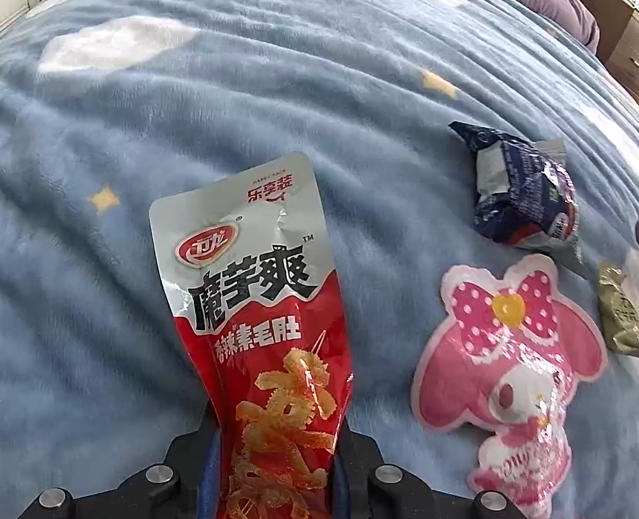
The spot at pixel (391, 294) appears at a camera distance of 5.4 inches.
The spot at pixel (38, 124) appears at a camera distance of 6.3 inches.
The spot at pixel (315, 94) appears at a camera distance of 7.6 inches.
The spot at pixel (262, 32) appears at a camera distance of 9.4 inches.
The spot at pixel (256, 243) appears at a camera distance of 4.4 inches.
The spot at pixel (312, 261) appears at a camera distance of 4.1 inches.
